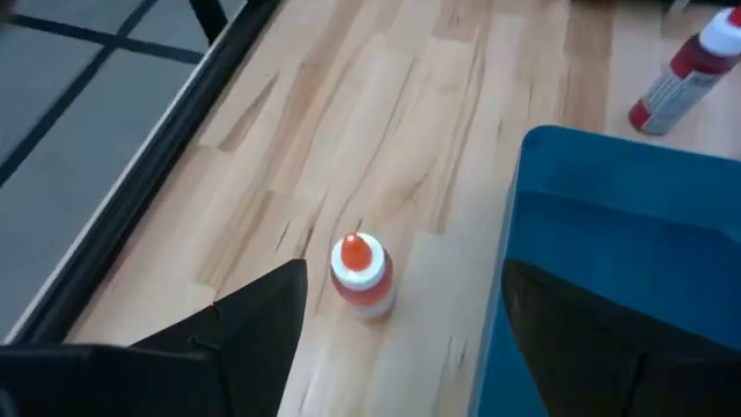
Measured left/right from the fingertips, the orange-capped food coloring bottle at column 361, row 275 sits 0.016 metres to the left.
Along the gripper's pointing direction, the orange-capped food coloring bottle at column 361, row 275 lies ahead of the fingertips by 0.067 metres.
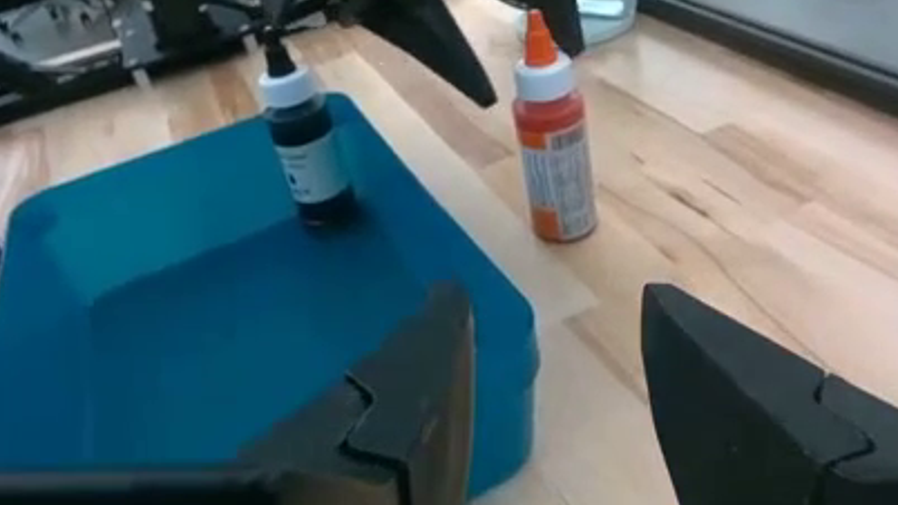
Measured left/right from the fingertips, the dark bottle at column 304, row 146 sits 0.112 metres to the left.
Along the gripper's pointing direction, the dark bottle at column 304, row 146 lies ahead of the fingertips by 0.283 metres.
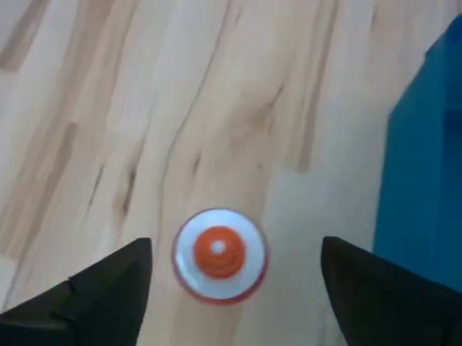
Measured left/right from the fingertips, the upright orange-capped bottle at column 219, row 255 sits 0.007 metres to the left.
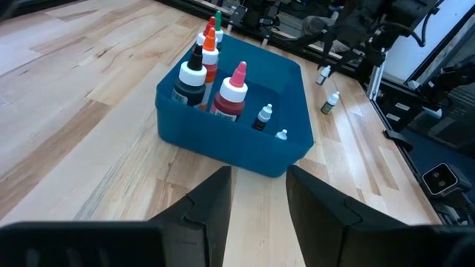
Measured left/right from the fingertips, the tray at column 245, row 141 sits 0.004 metres to the left.
